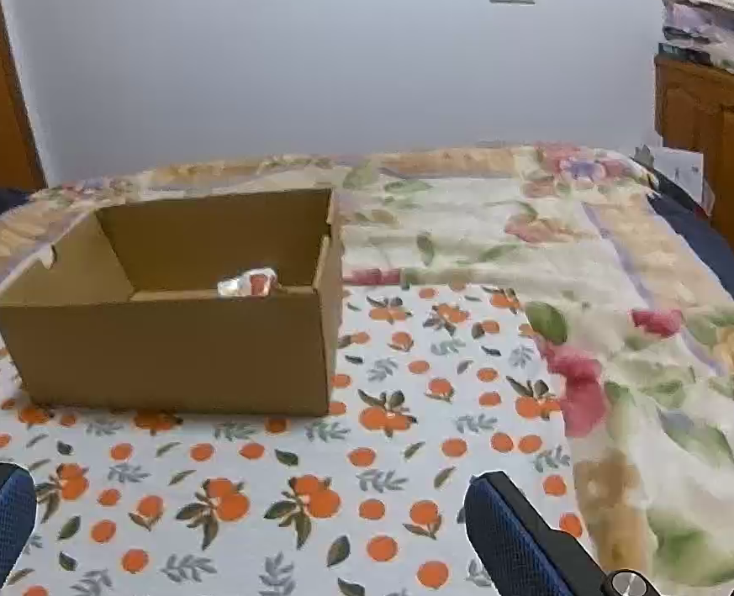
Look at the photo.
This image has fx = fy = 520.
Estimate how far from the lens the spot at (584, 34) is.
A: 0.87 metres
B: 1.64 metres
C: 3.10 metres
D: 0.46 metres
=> B
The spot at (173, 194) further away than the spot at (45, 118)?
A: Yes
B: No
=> B
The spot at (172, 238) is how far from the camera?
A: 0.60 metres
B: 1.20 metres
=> A
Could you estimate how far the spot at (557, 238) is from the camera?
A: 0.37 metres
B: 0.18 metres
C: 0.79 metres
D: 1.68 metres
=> C
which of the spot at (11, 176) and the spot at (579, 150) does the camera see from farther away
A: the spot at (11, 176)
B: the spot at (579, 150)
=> A
